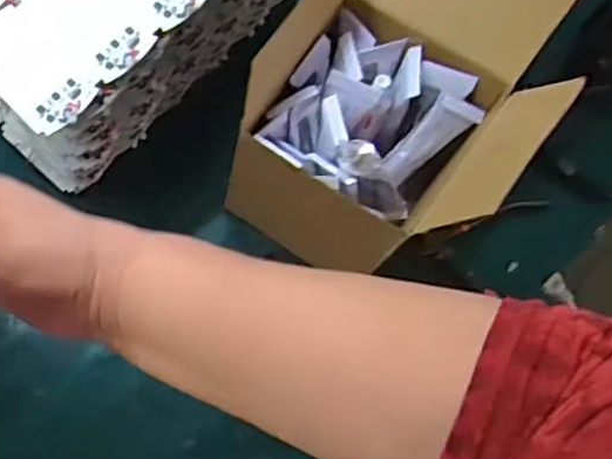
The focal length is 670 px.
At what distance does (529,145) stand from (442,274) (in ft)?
0.588

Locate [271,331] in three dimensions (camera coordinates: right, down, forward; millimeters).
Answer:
(-16, 45, 292)

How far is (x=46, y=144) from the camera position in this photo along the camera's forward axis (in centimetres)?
54.2

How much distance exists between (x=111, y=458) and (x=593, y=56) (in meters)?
0.557

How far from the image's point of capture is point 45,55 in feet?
1.397

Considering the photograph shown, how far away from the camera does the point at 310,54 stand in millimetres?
521

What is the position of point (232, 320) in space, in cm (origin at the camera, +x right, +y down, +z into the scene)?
(-3.3, 4.0, 29.3)

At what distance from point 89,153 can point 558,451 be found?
0.391m

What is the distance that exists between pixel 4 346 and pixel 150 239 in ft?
0.954

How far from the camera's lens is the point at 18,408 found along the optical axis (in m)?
0.499

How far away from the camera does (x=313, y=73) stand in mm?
531

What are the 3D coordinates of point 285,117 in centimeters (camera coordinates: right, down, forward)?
(-2.0, -7.7, 51.2)

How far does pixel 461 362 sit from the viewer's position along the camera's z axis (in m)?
0.278

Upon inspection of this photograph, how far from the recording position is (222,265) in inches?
11.67

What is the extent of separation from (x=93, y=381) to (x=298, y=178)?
0.746 ft

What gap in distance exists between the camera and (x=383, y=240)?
493 mm

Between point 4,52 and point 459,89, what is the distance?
1.043 ft

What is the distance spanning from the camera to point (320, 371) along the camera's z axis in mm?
289

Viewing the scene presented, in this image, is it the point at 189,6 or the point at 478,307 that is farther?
the point at 189,6
